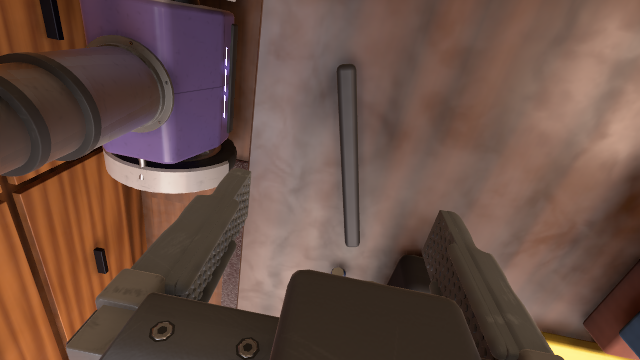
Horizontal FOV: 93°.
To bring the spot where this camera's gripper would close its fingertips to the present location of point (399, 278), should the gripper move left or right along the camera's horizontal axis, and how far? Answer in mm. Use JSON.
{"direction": "right", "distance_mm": 60}

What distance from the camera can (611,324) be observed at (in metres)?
0.276

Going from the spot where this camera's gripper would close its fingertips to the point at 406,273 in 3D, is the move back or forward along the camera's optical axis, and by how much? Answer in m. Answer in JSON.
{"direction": "forward", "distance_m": 0.103}

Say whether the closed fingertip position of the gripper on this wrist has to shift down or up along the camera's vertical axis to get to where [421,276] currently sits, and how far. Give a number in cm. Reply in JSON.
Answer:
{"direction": "down", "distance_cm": 6.4}

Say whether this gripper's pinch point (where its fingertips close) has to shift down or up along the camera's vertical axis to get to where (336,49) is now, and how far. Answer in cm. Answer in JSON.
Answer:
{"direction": "up", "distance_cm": 10.8}

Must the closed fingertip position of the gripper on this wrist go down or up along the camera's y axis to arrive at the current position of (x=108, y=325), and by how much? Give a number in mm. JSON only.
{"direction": "down", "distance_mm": 17}

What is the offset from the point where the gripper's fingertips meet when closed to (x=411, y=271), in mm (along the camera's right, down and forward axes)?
(68, 61, 102)

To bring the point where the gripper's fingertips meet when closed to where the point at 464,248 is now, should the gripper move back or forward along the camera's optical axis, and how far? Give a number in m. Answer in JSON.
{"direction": "back", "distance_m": 0.032}

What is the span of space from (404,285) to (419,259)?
0.033m

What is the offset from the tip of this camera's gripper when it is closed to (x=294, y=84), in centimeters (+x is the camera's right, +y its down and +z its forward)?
(-2.9, -8.8, 6.7)

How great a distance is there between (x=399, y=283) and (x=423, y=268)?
0.081 ft

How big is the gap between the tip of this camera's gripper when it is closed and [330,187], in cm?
10.5

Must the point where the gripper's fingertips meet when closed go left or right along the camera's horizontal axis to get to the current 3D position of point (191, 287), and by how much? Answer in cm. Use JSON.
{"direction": "left", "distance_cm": 5.2}

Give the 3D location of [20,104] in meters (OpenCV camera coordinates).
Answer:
(-0.365, -0.092, 0.369)

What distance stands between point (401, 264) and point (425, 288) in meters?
0.033

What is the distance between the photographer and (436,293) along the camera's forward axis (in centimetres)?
13.1

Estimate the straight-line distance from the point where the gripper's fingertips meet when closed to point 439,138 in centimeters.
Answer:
12.2

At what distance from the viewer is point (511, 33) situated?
197 mm

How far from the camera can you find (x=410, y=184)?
253mm

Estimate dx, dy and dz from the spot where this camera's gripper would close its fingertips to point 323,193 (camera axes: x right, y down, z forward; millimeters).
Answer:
(-7, -5, 108)
